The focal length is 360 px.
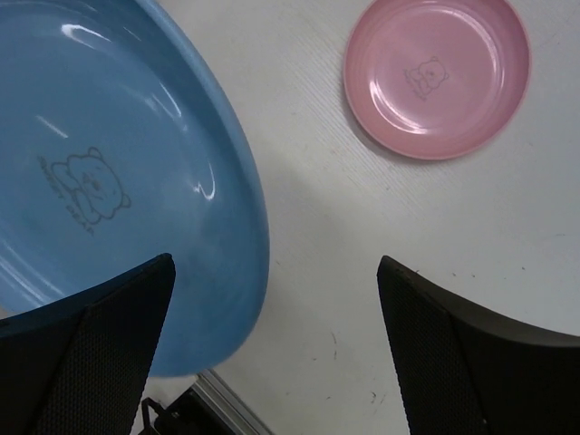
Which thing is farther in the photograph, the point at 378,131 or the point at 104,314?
the point at 378,131

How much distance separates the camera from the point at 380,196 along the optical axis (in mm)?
420

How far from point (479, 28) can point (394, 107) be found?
127 mm

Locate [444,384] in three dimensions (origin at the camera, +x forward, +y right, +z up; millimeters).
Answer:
(84, 37, -39)

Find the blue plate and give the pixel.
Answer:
(109,181)

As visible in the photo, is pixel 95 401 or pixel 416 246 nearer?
pixel 95 401

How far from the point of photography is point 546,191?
401 millimetres

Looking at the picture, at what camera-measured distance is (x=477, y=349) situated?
0.228 feet

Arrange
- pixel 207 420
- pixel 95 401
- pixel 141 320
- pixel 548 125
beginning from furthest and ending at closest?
1. pixel 207 420
2. pixel 548 125
3. pixel 141 320
4. pixel 95 401

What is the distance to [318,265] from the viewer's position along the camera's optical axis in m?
0.43

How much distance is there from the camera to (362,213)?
42.3 centimetres

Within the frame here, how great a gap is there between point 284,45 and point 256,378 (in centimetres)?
41.0

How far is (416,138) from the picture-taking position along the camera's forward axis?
1.342 feet

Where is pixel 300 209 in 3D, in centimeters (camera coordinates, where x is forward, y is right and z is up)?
(43.0, 1.2, 1.6)

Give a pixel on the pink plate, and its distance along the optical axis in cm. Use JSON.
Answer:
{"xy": [435, 77], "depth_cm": 40.5}

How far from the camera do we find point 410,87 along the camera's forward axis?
0.41 m

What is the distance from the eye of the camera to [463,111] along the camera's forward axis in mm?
404

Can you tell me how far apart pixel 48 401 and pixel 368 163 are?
390mm

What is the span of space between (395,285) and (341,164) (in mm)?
314
